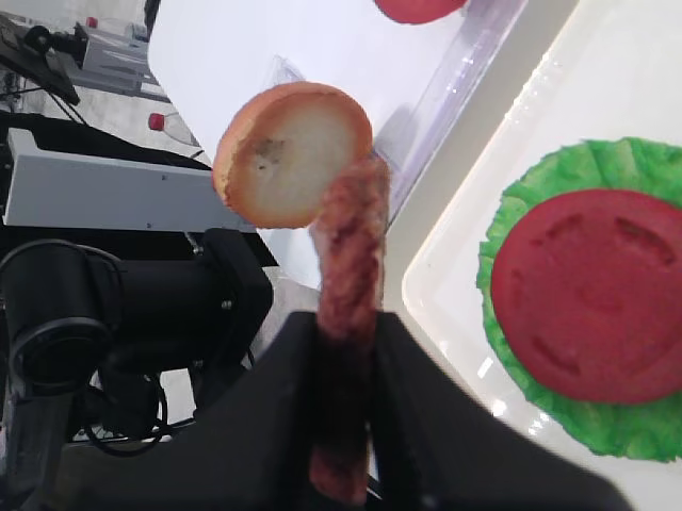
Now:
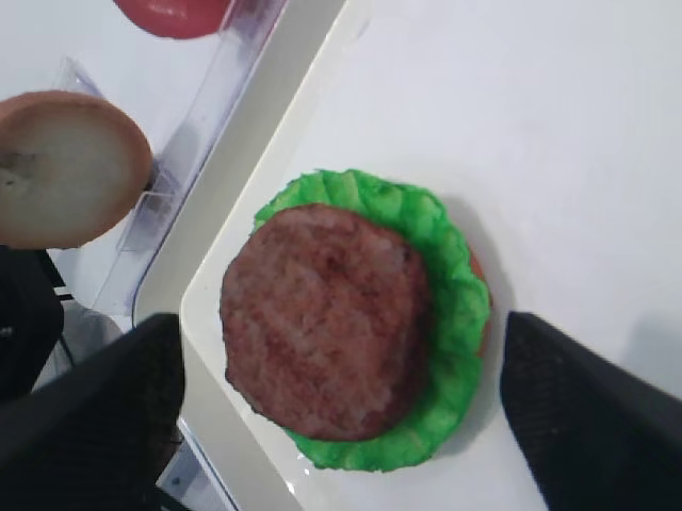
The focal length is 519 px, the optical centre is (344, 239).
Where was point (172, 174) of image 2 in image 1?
[389, 156]
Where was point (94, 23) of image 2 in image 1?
[303, 19]
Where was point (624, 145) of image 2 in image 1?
out of view
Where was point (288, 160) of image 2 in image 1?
[527, 134]
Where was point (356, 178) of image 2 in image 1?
[634, 146]
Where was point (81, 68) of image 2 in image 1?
[291, 65]
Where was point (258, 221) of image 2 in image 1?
[506, 198]
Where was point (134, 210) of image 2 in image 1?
hidden
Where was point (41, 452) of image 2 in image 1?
on the gripper
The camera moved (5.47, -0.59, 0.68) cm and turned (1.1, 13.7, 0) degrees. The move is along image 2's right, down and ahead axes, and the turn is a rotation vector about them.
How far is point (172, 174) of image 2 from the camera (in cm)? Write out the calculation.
Match in image 1: (389, 156)
Lens distortion: small
Corrected for the turn = (389, 156) rotated by (-1.1, -13.7, 0) degrees = (264, 166)
Disparity in x = 264 − 172 = 92 px
Pixels from centre = 264 − 344 = -80 px
Depth = (focal length × move right − pixels from centre × move ahead) ÷ disparity = (519 × 5.47 − (-80) × 0.68) ÷ 92 = (2838.93 − (-54.4)) ÷ 92 = 2893.33 ÷ 92 = 31.4 cm
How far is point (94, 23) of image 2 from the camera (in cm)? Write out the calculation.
Match in image 1: (303, 19)
Lens distortion: small
Corrected for the turn = (303, 19) rotated by (-1.1, -13.7, 0) degrees = (174, 20)
Disparity in x = 174 − 94 = 80 px
Pixels from centre = 174 − 344 = -170 px
Depth = (focal length × move right − pixels from centre × move ahead) ÷ disparity = (519 × 5.47 − (-170) × 0.68) ÷ 80 = (2838.93 − (-115.6)) ÷ 80 = 2954.53 ÷ 80 = 36.9 cm
